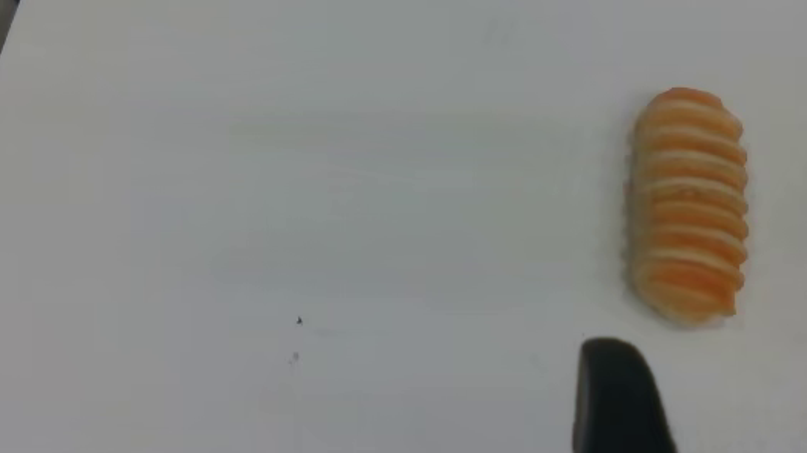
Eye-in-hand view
### Determine the physical width of the bread.
A: 6.2 cm
B: 10.6 cm
A

### Camera distance of the bread?
A: 108.1 cm
B: 25.9 cm
C: 220.8 cm
D: 53.0 cm
D

